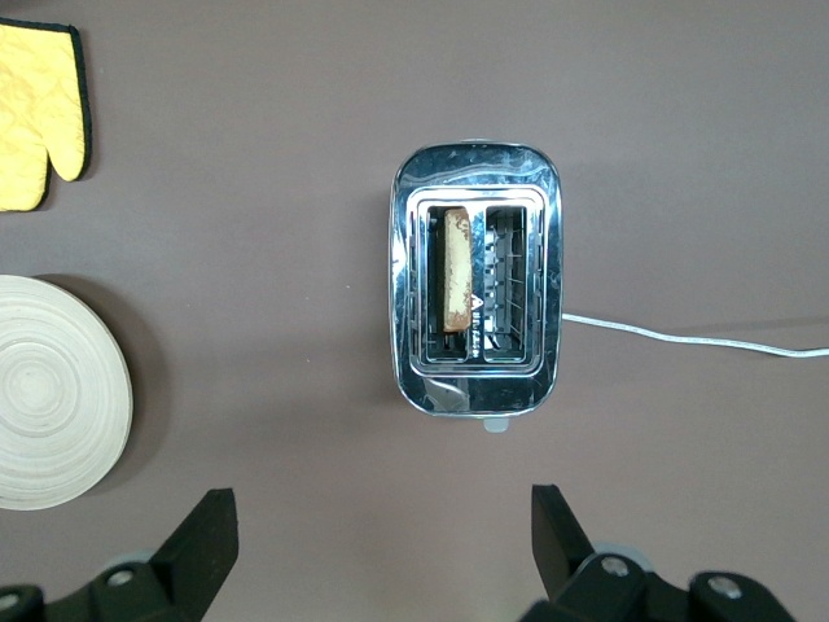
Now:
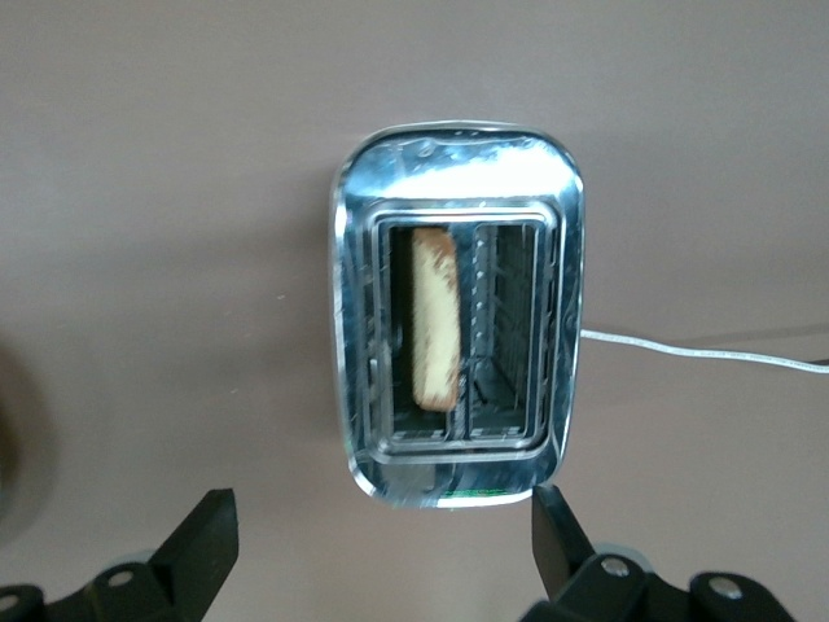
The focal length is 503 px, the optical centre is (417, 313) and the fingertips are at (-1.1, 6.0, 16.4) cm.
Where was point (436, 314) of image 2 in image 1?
[456, 254]
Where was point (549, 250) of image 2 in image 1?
[538, 224]
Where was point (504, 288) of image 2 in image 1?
[517, 269]
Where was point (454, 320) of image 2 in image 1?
[468, 258]
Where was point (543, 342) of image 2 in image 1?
[536, 291]
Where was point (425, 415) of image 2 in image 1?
[451, 345]
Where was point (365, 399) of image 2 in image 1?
[409, 327]
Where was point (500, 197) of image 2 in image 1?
[503, 188]
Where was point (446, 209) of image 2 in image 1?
[465, 195]
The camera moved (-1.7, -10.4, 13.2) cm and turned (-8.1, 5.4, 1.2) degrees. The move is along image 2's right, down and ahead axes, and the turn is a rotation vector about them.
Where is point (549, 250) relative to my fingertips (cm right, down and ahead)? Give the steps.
In image 1: (538, 224)
Lens distortion: small
Without the rotation = (538, 224) rotated by (8.1, -5.4, -1.2) degrees = (490, 148)
Parallax in y = 148 - 250 = -102 px
Pixels from centre = 148 - 313 = -165 px
Depth = (focal length × move down - pixels from centre × move ahead) / parallax = (503 × (-10.4) - (-165) × 13.2) / (-102) = (-5231.2 - (-2178)) / (-102) = -3053.2 / (-102) = 29.9 cm
Right of the camera = (x - centre x) × depth / focal length = (549 - 417) × 29.9 / 503 = 7.8 cm
Down from the camera = (y - centre y) × depth / focal length = (250 - 313) × 29.9 / 503 = -3.7 cm
Offset = (right, down, depth) - fingertips = (7.8, -3.7, 29.9) - (-1.1, 6.0, 16.4) = (8.9, -9.7, 13.5) cm
Is that point where the fingertips would close? no
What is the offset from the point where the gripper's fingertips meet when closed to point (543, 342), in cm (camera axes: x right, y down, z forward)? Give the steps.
In image 1: (536, 291)
Lens distortion: small
Without the rotation = (536, 291) rotated by (8.1, -5.4, -1.2) degrees = (487, 218)
Parallax in y = 218 - 342 = -124 px
Pixels from centre = 218 - 313 = -95 px
Depth = (focal length × move down - pixels from centre × move ahead) / parallax = (503 × (-10.4) - (-95) × 13.2) / (-124) = (-5231.2 - (-1254)) / (-124) = -3977.2 / (-124) = 32.1 cm
Right of the camera = (x - centre x) × depth / focal length = (543 - 417) × 32.1 / 503 = 8.0 cm
Down from the camera = (y - centre y) × depth / focal length = (342 - 313) × 32.1 / 503 = 1.9 cm
Offset = (right, down, depth) - fingertips = (8.0, 1.9, 32.1) - (-1.1, 6.0, 16.4) = (9.1, -4.1, 15.7) cm
Is that point where the fingertips would close? no
